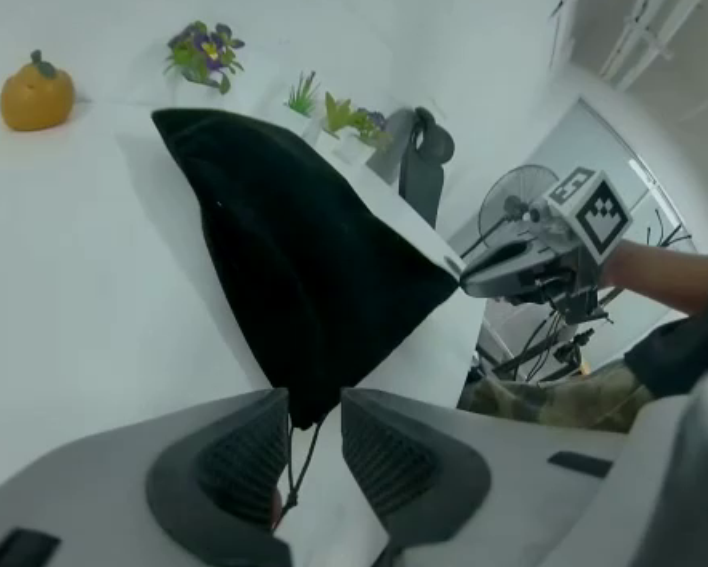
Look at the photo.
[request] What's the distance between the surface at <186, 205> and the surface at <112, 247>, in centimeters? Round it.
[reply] 9cm
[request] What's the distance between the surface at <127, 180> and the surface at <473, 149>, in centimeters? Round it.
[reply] 197cm
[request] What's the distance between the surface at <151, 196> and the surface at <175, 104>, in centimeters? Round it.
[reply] 23cm
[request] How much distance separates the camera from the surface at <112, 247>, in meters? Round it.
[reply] 0.13m
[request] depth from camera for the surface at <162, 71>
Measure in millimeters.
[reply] 226mm
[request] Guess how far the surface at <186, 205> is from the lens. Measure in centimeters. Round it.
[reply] 20cm
